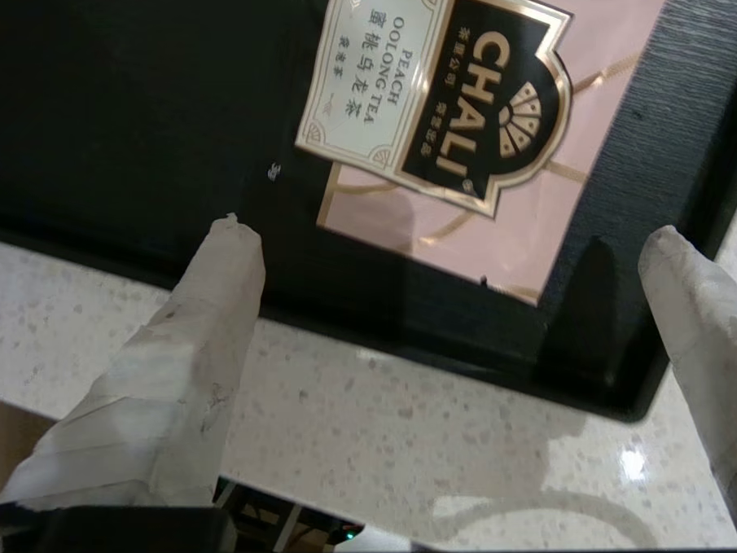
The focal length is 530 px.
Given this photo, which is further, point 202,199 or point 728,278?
point 202,199

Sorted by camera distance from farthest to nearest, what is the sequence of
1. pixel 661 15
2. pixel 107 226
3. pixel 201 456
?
pixel 107 226 → pixel 661 15 → pixel 201 456

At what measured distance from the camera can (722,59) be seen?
0.123m

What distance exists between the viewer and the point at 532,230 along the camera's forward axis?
14.1 centimetres

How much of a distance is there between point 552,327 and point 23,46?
17.2 cm

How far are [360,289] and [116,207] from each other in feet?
0.259

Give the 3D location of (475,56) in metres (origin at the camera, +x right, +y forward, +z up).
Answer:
(0.027, 0.129, 0.055)

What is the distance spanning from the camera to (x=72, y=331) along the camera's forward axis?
18.8 cm

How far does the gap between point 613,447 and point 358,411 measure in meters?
0.083

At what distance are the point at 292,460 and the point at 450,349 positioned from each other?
76 millimetres

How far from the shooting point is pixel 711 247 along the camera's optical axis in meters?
0.128

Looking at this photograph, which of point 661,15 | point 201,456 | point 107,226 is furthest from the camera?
point 107,226

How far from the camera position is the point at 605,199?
0.137 metres

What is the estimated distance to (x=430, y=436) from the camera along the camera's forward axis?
0.173m

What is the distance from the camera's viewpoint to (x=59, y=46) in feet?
0.512

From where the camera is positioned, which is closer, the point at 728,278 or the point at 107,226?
the point at 728,278

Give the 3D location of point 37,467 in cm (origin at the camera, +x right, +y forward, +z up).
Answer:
(-4.1, 6.8, -2.4)

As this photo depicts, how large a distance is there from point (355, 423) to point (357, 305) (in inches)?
1.77

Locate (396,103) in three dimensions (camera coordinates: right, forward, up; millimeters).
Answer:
(7, 138, 45)

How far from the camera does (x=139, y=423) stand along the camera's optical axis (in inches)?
2.86

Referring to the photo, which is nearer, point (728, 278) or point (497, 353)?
point (728, 278)

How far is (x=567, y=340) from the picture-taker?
14.9 cm

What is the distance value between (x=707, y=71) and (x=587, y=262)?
2.19 inches
